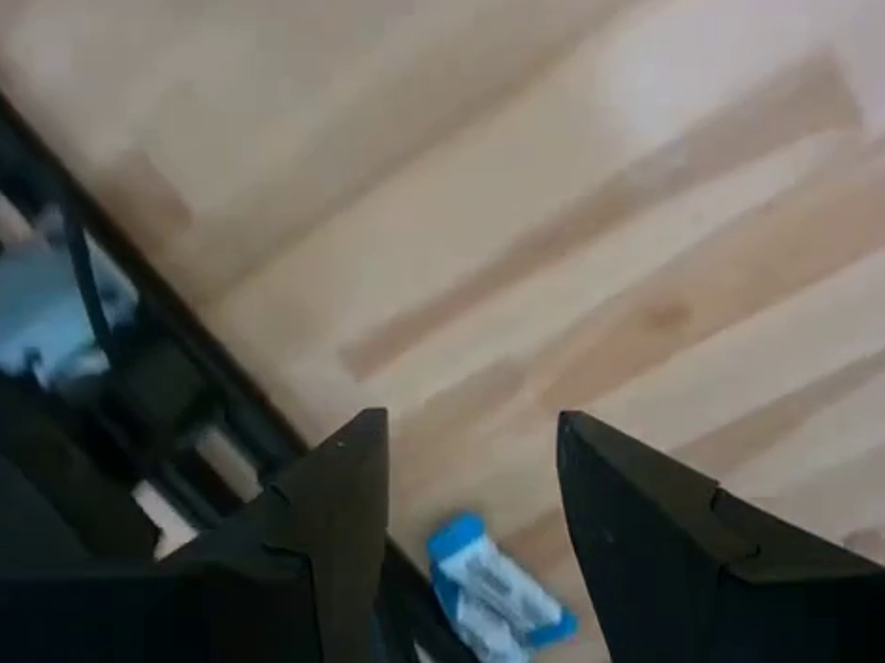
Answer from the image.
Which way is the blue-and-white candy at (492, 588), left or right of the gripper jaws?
Right.
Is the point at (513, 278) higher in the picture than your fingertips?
Yes.
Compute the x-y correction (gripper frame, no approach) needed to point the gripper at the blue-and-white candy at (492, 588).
0.027 m to the right and 0.182 m down.
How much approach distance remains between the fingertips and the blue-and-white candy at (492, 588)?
0.158 m.
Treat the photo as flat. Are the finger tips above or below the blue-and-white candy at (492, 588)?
Above.
